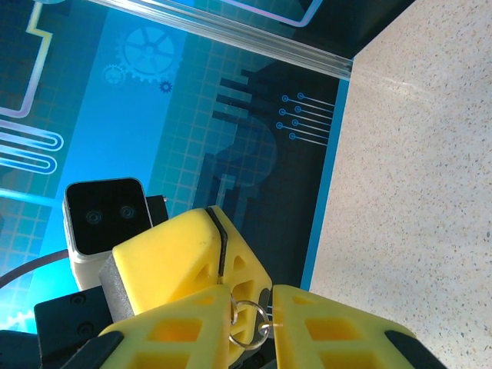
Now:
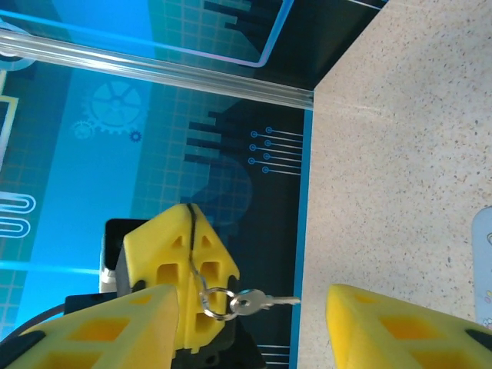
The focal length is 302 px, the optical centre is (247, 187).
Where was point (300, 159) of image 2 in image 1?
[328, 129]
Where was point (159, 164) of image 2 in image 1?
[187, 117]
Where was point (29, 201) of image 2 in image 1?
[57, 140]
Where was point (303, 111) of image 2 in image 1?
[338, 80]
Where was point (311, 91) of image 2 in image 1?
[350, 60]
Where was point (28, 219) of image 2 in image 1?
[56, 157]
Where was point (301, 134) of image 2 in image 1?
[333, 104]
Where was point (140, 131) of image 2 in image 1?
[170, 82]
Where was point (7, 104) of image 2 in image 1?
[41, 38]
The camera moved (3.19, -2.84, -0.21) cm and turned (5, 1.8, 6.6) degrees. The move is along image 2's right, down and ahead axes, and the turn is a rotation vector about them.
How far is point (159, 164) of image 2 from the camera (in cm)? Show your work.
In image 1: (187, 117)
Lens distortion: small
Corrected for the turn = (187, 117) rotated by (-5, -1.8, -6.6) degrees = (172, 152)
Parallax in x = 172 - 159 = 13 px
Pixels from centre = 172 - 247 = -75 px
Depth = (focal length * move right - pixels from centre * move ahead) / parallax = (302 * 3.19 - (-75) * (-0.21)) / 13 = (963.38 - 15.75) / 13 = 947.63 / 13 = 72.9 cm
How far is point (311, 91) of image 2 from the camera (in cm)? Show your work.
In image 1: (350, 60)
Lens distortion: small
Corrected for the turn = (350, 60) rotated by (-5, -1.8, -6.6) degrees = (323, 81)
Parallax in x = 323 - 311 = 12 px
Pixels from centre = 323 - 247 = 76 px
Depth = (focal length * move right - pixels from centre * move ahead) / parallax = (302 * 3.19 - 76 * (-0.21)) / 12 = (963.38 - (-15.96)) / 12 = 979.34 / 12 = 81.6 cm
